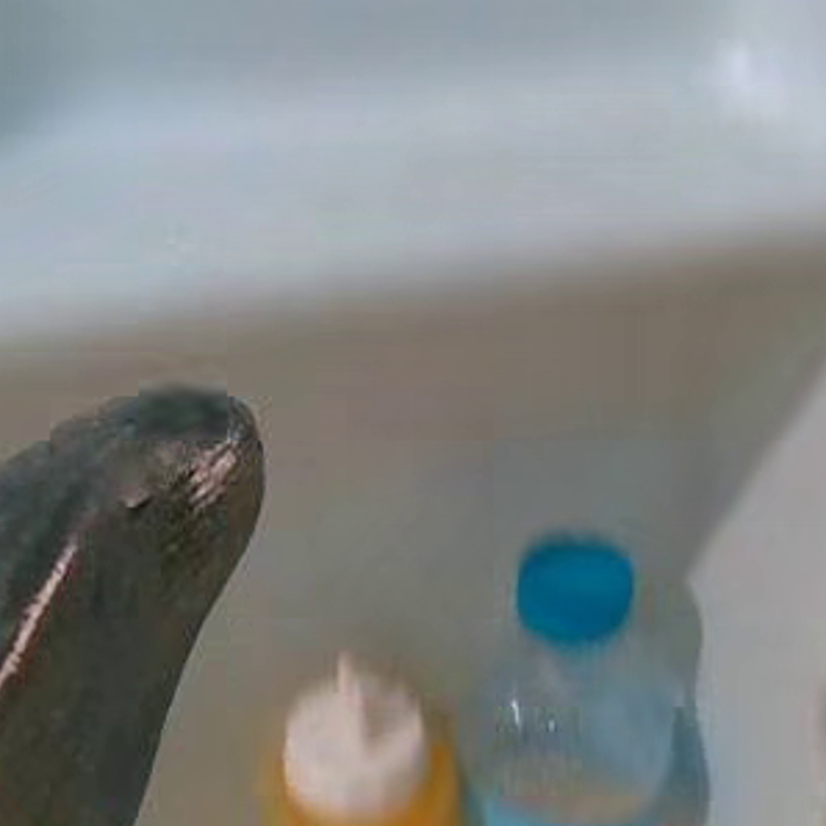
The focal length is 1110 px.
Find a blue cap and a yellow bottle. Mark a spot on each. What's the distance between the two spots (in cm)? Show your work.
Blue cap: pixel (577, 577), depth ~ 28.3 cm
Yellow bottle: pixel (361, 805), depth ~ 28.4 cm
Difference across the image ~ 8.1 cm
Depth difference = 28.4 - 28.3 = 0.1 cm
Total distance = sqrt(difference across the image**2 + depth difference**2) = sqrt(8.1**2 + 0.1**2) = 8.1 cm
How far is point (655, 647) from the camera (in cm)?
31.7
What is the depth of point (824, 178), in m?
0.21
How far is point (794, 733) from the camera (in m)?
0.29
